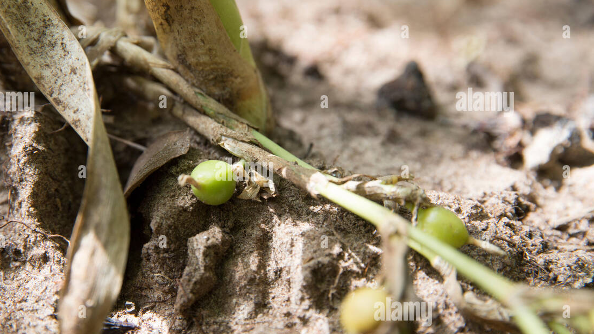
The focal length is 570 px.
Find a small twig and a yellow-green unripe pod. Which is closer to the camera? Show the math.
Small twig: pixel (22, 224), depth ~ 14.5 cm
Yellow-green unripe pod: pixel (443, 226), depth ~ 12.3 cm
Compare the depths: 12.3 < 14.5
Answer: yellow-green unripe pod
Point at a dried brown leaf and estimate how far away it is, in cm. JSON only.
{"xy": [157, 156], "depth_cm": 14.8}
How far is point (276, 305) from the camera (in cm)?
13.4
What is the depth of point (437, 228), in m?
0.123
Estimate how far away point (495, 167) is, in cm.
17.5
